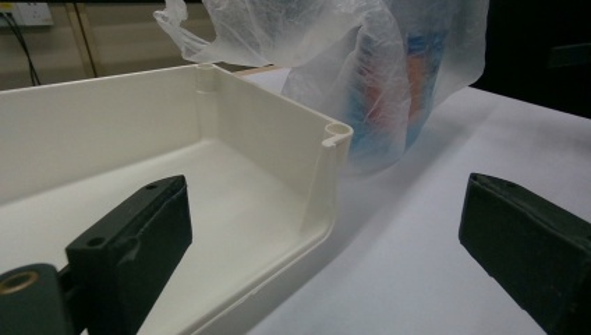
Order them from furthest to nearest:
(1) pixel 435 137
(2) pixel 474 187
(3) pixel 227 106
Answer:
(1) pixel 435 137 → (3) pixel 227 106 → (2) pixel 474 187

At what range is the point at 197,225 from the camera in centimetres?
23.0

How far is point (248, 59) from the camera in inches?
9.60

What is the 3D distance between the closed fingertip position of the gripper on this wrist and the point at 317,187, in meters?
0.088

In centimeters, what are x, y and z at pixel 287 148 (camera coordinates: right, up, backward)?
(-0.7, 1.6, -25.7)

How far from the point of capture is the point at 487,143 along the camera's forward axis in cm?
38.5

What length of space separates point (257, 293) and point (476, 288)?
14.7cm

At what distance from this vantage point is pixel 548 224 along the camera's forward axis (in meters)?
0.067

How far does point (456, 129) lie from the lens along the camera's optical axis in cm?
41.2

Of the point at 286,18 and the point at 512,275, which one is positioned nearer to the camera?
the point at 512,275

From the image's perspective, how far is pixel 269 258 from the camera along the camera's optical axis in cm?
20.9

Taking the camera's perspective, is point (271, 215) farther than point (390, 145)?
No

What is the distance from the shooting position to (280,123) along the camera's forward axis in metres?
0.254

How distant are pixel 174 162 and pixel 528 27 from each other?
64.9cm

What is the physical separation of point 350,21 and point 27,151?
256 mm

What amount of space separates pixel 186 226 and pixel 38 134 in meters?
0.225

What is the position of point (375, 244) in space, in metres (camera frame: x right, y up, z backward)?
(0.060, -0.058, -0.228)

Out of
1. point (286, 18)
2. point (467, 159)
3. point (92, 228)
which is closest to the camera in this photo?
point (92, 228)

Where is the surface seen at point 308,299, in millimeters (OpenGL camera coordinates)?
(8, -81, -186)

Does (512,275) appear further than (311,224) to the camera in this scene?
No

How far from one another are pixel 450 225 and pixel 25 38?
148.5 centimetres

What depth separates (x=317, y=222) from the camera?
0.208 m

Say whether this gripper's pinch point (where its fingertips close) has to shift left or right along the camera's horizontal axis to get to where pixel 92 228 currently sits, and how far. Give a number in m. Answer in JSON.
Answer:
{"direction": "left", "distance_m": 0.053}

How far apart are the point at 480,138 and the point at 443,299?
0.903 feet

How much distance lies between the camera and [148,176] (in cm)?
27.5

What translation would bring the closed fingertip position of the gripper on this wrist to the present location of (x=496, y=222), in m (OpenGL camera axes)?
(0.043, -0.007, 0.034)

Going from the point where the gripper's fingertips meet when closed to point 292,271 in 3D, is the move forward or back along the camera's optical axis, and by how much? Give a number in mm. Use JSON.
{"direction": "forward", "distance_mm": 89}
